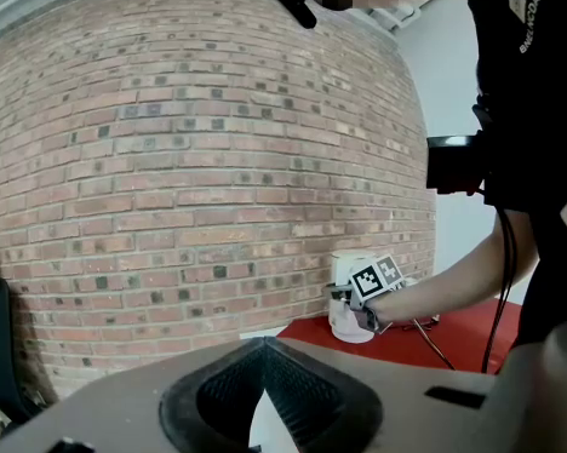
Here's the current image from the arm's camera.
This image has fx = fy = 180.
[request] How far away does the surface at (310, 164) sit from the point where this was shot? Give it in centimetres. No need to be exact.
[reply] roughly 66 cm
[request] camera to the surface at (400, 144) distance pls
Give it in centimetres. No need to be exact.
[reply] roughly 90 cm
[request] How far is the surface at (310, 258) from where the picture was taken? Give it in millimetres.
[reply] roughly 657 mm
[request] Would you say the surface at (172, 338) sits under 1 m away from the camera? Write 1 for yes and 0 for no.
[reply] 1
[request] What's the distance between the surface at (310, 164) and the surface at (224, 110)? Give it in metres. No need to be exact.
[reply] roughly 0.34 m
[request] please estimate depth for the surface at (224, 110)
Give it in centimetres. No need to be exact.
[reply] roughly 53 cm
